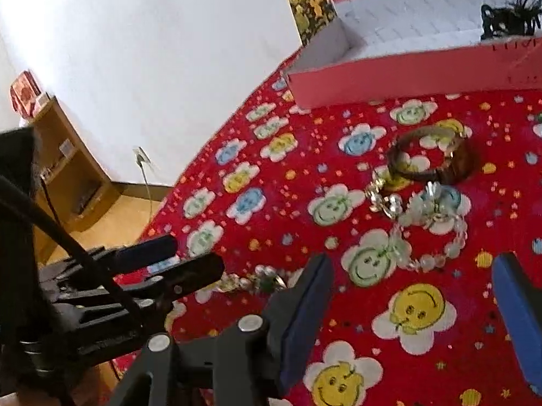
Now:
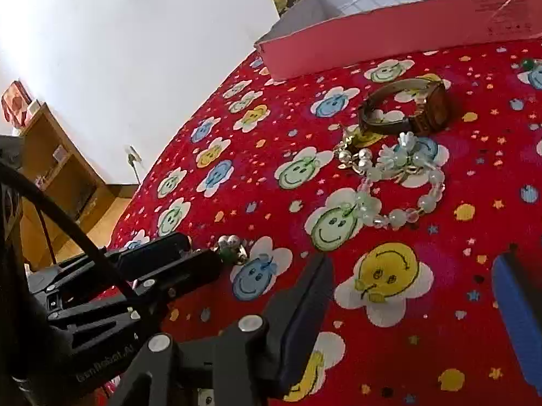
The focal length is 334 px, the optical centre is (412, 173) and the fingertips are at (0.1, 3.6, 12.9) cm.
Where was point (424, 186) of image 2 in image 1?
[449, 234]
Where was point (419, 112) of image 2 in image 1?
[446, 164]
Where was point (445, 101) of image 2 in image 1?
[467, 152]
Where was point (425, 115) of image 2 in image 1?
[451, 166]
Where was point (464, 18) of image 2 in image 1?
[486, 68]
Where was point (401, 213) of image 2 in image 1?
[430, 258]
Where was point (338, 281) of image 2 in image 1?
[374, 313]
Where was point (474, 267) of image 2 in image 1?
[490, 307]
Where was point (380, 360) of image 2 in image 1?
[412, 381]
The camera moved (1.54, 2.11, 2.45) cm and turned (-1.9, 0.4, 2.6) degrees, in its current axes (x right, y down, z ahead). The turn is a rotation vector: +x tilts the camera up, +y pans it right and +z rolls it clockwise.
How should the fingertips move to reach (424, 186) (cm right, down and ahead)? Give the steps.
Same point in image 1: (449, 234)
Lens distortion: small
With the camera's turn undone = (449, 234) rotated by (1.9, -0.4, -2.6) degrees = (449, 221)
Shift in y = 221 - 186 = 35 px
Pixels from centre = 221 - 173 = 48 px
Depth = (focal length * move down - pixels from centre * move ahead) / shift = (334 * 2.11 - 48 * 2.45) / 35 = (704.74 - 117.6) / 35 = 587.14 / 35 = 16.8 cm
Right of the camera = (x - centre x) * depth / focal length = (424 - 412) * 16.8 / 334 = 0.6 cm
Down from the camera = (y - centre y) * depth / focal length = (186 - 173) * 16.8 / 334 = 0.7 cm
Offset = (right, down, depth) - fingertips = (0.6, 0.7, 16.8) - (0.1, 3.6, 12.9) = (0.5, -2.9, 3.9) cm
If I closed now, would that point be between the fingertips? no
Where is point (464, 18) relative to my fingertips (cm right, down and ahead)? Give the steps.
Same point in image 1: (486, 68)
Lens distortion: too large to triangulate
Estimated depth ~ 24.1 cm
Right of the camera ~ 4.1 cm
Down from the camera ~ -12.2 cm
Offset = (right, down, depth) - fingertips = (4.1, -12.2, 24.1) - (0.1, 3.6, 12.9) = (4.0, -15.8, 11.2) cm
If I closed now, would that point be between the fingertips? no
